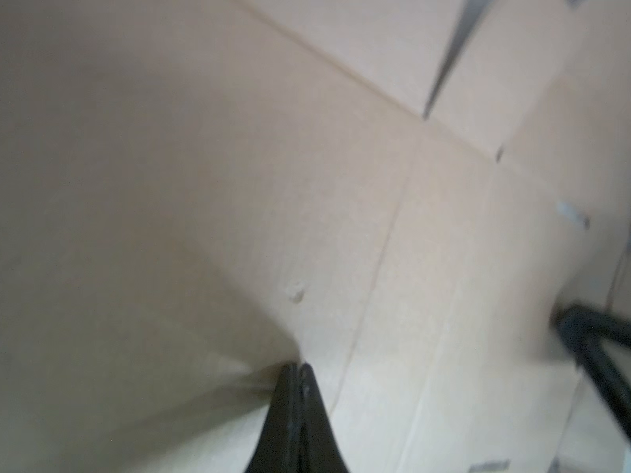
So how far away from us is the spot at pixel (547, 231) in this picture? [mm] ~152 mm
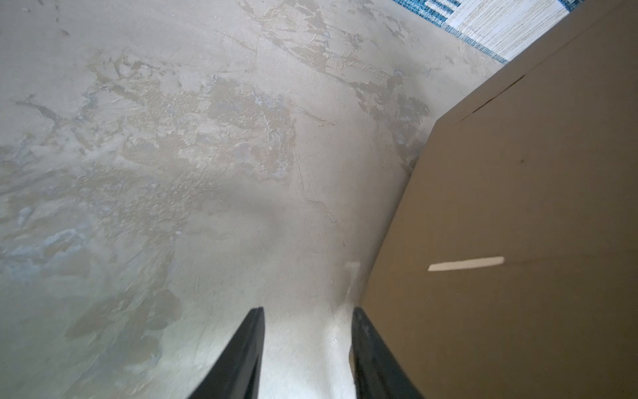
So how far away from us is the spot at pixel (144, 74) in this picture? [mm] ~159 mm
